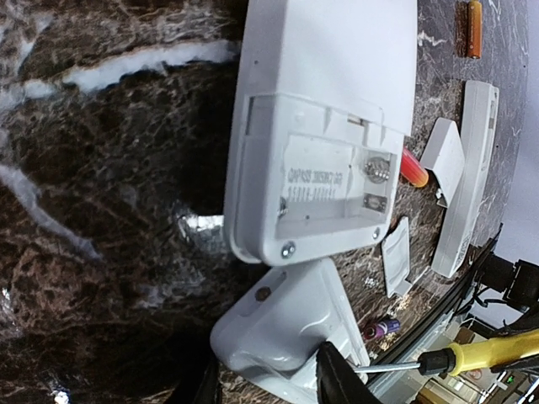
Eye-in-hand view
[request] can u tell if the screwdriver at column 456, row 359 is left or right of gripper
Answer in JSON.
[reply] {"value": "right"}
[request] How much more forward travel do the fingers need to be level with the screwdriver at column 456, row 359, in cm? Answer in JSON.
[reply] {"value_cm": 0.7}
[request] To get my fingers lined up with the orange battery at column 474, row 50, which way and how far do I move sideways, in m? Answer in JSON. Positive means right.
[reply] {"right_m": 0.139}
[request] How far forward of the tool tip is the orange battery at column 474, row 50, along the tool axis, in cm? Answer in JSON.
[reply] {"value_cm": 10.6}
